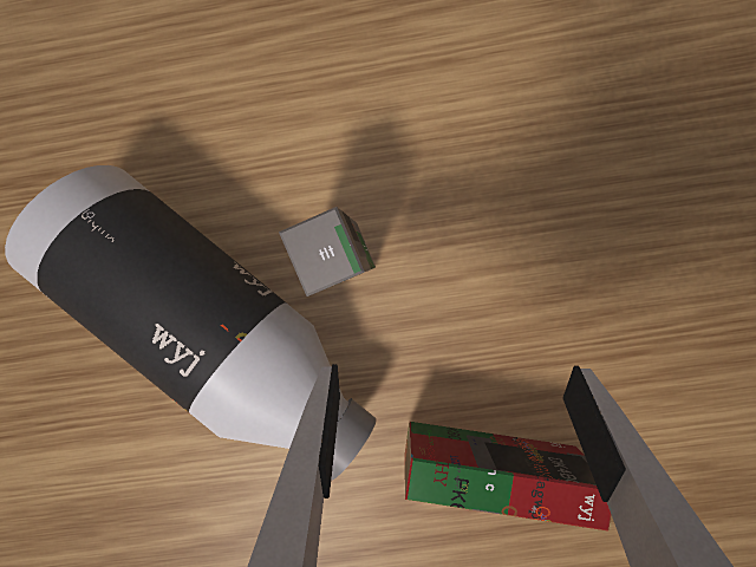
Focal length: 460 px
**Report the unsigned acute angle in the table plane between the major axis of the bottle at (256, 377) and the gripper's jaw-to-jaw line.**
39 deg

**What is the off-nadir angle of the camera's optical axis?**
4 deg

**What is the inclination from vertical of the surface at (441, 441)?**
0 deg

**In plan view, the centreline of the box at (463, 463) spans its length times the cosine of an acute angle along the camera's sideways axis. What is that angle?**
8 deg

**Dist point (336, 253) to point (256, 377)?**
0.05 m

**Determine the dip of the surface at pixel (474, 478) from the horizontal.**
0 deg

